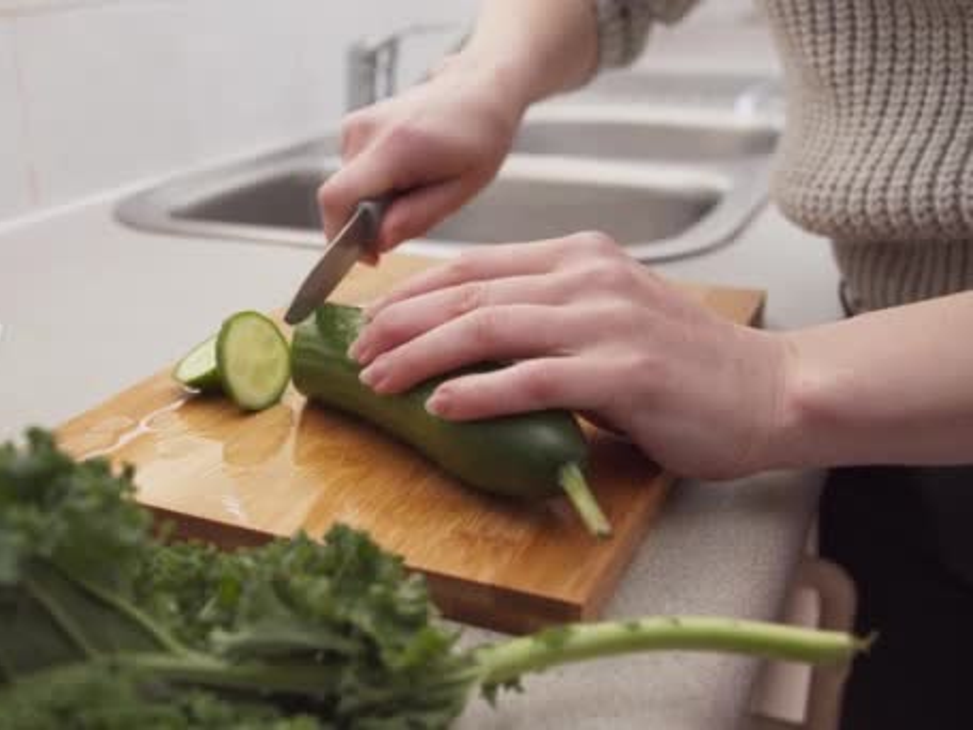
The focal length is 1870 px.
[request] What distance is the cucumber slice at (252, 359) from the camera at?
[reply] about 93.3 centimeters
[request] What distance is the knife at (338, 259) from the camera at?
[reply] about 95.7 centimeters
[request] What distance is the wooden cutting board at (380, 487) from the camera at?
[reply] about 85.0 centimeters
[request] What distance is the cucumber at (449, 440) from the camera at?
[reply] about 82.7 centimeters
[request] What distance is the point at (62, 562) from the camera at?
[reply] about 63.2 centimeters
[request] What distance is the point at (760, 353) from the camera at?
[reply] about 82.5 centimeters
